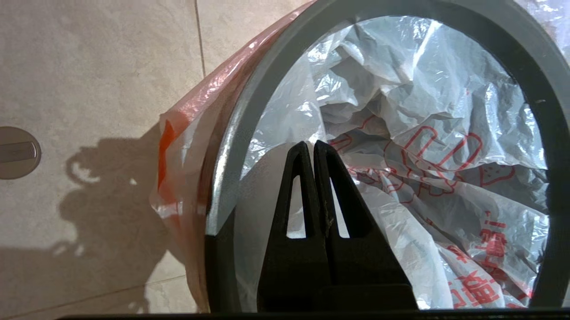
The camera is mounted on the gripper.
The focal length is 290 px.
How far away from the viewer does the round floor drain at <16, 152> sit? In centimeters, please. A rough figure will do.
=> 33 centimetres.
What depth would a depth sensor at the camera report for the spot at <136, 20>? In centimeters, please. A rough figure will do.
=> 37 centimetres.
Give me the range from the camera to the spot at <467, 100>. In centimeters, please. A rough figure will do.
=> 19 centimetres.
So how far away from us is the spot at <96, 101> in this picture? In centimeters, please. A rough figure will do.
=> 35 centimetres.
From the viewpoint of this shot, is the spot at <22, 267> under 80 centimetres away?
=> Yes.
